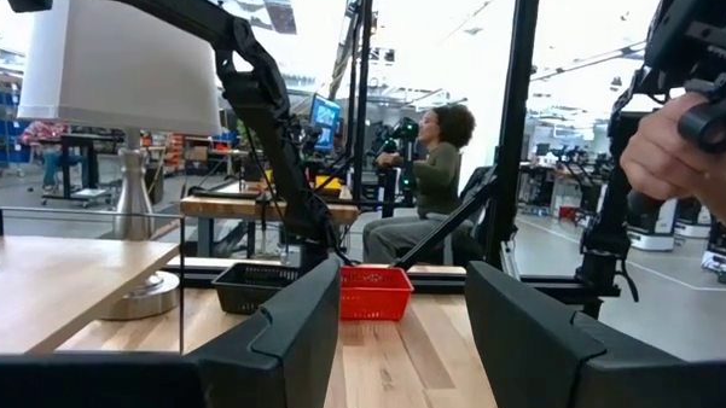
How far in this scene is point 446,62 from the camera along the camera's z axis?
458.9cm

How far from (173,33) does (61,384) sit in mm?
612

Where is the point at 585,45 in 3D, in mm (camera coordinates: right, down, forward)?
(2499, -1785, 4322)

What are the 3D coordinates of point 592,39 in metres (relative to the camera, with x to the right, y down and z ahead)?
(2.561, -1.839, 4.285)

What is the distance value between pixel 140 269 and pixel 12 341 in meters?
0.144

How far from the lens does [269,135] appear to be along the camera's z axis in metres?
0.584

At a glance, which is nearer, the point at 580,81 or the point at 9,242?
the point at 9,242

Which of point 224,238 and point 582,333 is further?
point 224,238

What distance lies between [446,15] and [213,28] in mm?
4643

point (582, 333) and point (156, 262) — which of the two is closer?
point (582, 333)

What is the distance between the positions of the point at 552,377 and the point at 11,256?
19.99 inches

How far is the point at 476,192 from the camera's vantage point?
30.29 inches

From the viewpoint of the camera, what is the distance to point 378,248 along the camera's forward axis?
2244mm

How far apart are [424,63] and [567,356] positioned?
489.4 cm

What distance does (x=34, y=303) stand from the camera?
29.5 cm

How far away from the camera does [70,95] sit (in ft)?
1.526

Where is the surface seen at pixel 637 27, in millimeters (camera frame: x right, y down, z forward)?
(2956, -1907, 4122)

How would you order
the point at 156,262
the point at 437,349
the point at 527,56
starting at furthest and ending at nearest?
the point at 527,56
the point at 437,349
the point at 156,262

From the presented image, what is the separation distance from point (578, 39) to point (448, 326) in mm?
4790

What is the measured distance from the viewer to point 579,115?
454.6 centimetres

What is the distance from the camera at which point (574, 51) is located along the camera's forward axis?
4371 millimetres

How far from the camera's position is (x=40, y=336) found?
9.78 inches

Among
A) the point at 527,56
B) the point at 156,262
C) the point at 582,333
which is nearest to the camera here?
the point at 582,333
